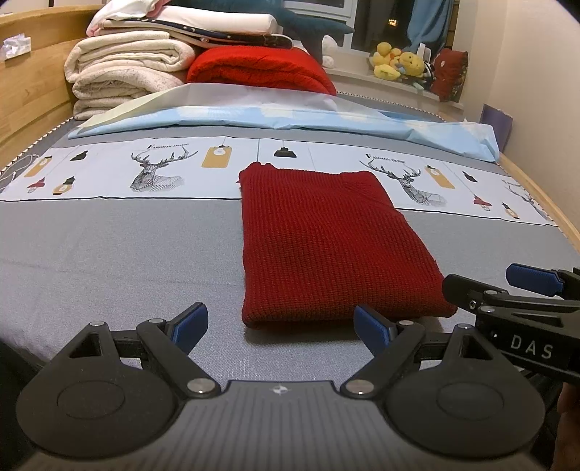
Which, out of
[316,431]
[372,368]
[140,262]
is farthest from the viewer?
[140,262]

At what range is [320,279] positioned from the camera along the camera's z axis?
0.275 m

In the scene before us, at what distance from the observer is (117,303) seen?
1.011ft

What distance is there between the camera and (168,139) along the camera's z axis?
0.712 metres

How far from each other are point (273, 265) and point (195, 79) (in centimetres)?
89.5

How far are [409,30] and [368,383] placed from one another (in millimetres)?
2434

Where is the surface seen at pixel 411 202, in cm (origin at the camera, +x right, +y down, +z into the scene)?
(29.4, -9.4, 56.2)

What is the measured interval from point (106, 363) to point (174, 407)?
0.094ft

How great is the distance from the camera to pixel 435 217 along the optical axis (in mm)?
528

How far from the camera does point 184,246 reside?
401 millimetres

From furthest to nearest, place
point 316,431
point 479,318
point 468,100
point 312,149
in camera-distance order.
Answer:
point 468,100 → point 312,149 → point 479,318 → point 316,431

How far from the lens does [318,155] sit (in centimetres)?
69.1

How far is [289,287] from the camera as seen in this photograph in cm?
27.4

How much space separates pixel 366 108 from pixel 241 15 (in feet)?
2.141

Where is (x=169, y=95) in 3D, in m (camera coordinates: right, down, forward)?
(-0.404, -0.529, 0.800)

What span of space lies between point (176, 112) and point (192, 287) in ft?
2.471

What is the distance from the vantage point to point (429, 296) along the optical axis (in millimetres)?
271

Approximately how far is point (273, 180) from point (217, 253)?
14.2cm

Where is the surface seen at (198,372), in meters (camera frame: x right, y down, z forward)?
(-0.023, 0.036, 0.066)

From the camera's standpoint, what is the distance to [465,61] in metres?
1.085

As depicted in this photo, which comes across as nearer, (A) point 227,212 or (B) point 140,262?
(B) point 140,262

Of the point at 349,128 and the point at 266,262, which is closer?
the point at 266,262

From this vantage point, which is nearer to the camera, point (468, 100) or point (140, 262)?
point (140, 262)
